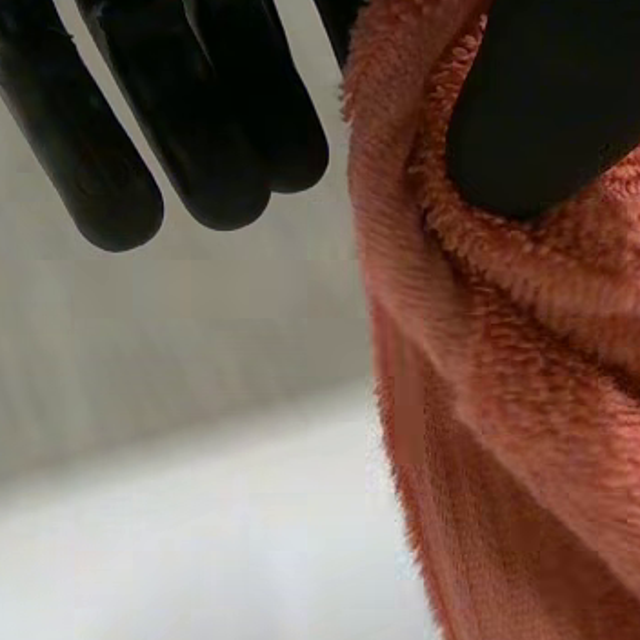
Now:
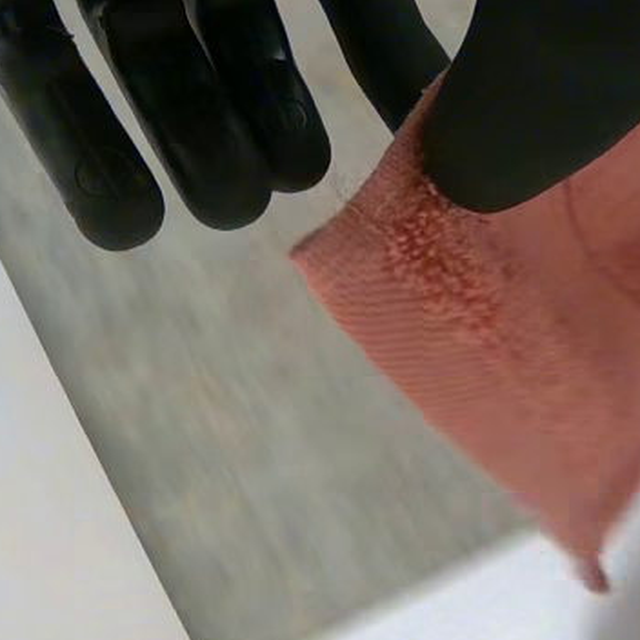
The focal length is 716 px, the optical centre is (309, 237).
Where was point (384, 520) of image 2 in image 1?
[133, 412]
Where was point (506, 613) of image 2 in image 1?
[212, 512]
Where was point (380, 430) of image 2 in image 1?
[148, 328]
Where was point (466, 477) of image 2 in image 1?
[219, 387]
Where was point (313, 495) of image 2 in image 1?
[69, 376]
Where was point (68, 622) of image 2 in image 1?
out of view
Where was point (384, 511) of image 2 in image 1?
[135, 404]
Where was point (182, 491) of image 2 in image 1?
out of view
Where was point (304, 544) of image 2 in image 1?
[51, 419]
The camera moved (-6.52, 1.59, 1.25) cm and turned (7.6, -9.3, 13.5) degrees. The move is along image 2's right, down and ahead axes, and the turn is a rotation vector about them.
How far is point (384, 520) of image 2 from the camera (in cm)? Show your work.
Same point in image 1: (133, 412)
Lens distortion: small
Corrected for the turn = (133, 412) rotated by (-7.6, 9.3, -13.5) degrees = (304, 535)
Parallax in x = 304 - 384 = -80 px
Pixels from centre = 304 - 309 = -5 px
Depth = (focal length * move right - pixels from centre * move ahead) / parallax = (716 * (-6.52) - (-5) * 1.25) / (-80) = (-4668.32 - (-6.25)) / (-80) = -4662.07 / (-80) = 58.3 cm
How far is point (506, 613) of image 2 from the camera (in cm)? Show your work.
Same point in image 1: (212, 512)
Lens distortion: small
Corrected for the turn = (212, 512) rotated by (-7.6, 9.3, -13.5) degrees = (408, 629)
Parallax in x = 408 - 506 = -98 px
Pixels from centre = 408 - 309 = 99 px
Depth = (focal length * move right - pixels from centre * move ahead) / parallax = (716 * (-6.52) - 99 * 1.25) / (-98) = (-4668.32 - 123.75) / (-98) = -4792.07 / (-98) = 48.9 cm
